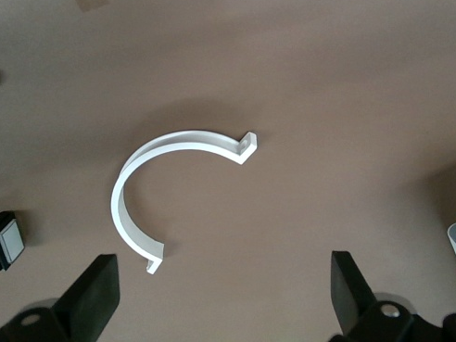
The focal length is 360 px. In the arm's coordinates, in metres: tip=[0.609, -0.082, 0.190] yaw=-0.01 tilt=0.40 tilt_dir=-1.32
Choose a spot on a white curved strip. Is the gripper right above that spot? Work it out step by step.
White curved strip: pixel (187, 140)
Spot straight below the gripper: (215, 94)
Error right in the picture ≈ -0.030 m
Error up in the picture ≈ -0.040 m
Picture right, in the arm's axes = (cos(yaw), sin(yaw)) = (cos(-0.01), sin(-0.01)) = (1.000, -0.010)
Picture up, in the arm's axes = (-sin(yaw), cos(yaw)) = (0.010, 1.000)
Move = error right × picture right + error up × picture up = -0.030 × (1.000, -0.010) + (-0.040) × (0.010, 1.000) = (-0.030, -0.040) m
Goal = tip + move = (0.609, -0.082) + (-0.030, -0.040) = (0.579, -0.122) m
Distance to move = √((-0.030)² + (-0.040)²) = 0.050 m
Lined up (within 0.02 m)? 0.050 ≥ 0.02, so no
